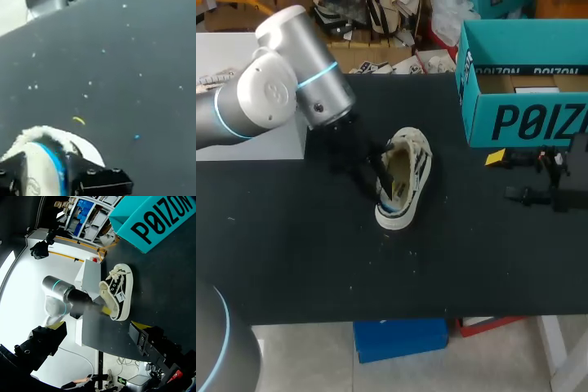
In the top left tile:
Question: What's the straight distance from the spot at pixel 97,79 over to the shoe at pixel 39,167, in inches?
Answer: They're about 4.1 in apart.

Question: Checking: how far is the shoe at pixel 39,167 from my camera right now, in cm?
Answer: I'd say 10.4 cm.

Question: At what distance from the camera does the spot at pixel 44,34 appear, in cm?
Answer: The spot at pixel 44,34 sits about 22.2 cm away.

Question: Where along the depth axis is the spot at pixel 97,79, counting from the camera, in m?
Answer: Its depth is about 0.181 m.

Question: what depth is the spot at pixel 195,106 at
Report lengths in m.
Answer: I'd say 0.147 m.

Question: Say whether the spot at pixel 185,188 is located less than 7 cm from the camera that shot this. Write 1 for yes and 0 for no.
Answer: 0

